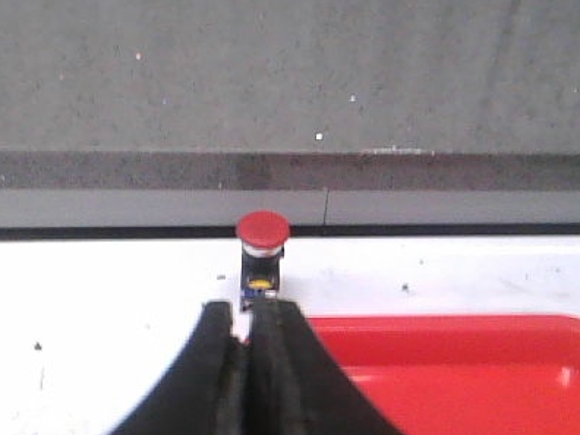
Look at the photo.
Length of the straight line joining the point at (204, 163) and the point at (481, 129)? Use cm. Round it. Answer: 23 cm
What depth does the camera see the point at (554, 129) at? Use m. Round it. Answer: 0.60 m
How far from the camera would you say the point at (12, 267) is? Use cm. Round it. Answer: 57 cm
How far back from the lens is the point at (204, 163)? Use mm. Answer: 551 mm
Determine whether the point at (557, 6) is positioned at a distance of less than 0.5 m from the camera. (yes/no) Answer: no
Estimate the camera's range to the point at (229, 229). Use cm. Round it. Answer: 62 cm
